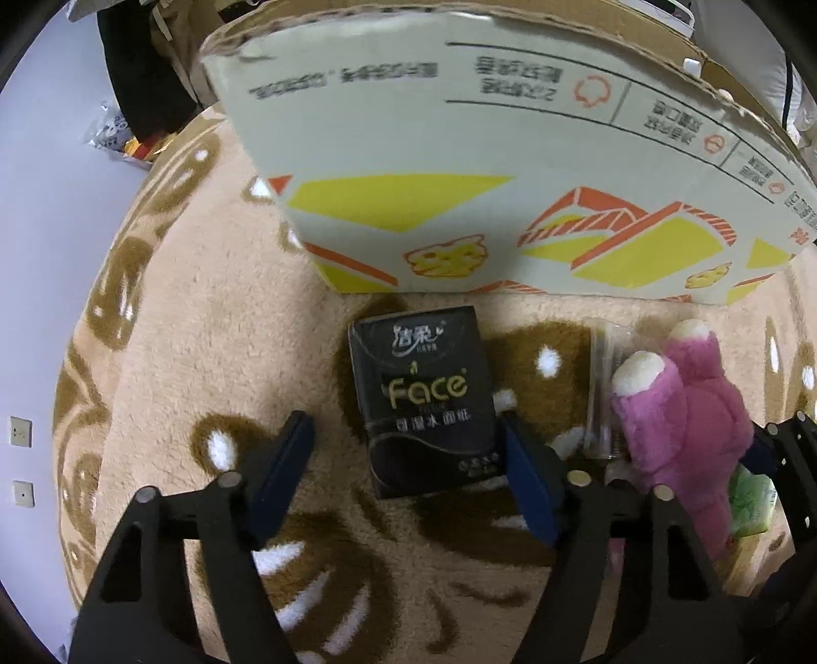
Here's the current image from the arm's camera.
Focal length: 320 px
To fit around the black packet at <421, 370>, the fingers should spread 4.5 cm.
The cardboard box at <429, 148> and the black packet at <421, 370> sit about 6.7 cm from each other.
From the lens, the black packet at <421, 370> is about 10.3 cm away.
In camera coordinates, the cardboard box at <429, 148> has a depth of 6.0 cm.
